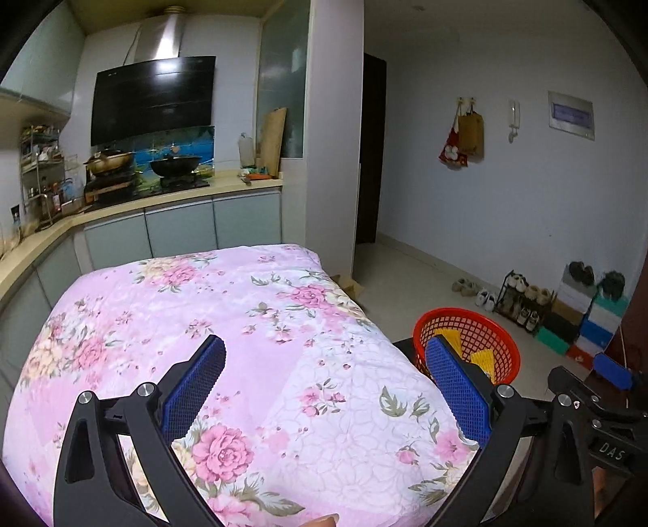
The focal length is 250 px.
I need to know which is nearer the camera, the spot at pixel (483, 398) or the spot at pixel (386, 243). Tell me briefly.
Looks like the spot at pixel (483, 398).
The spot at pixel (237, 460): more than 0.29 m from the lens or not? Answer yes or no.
No.
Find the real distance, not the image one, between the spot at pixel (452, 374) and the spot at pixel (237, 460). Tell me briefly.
Around 0.21 m, point to point.
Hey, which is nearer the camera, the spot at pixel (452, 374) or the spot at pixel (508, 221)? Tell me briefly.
The spot at pixel (452, 374), by the look of it.
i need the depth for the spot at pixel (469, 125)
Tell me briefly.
The spot at pixel (469, 125) sits about 1.44 m away.
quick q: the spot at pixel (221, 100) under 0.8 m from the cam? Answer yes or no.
No.
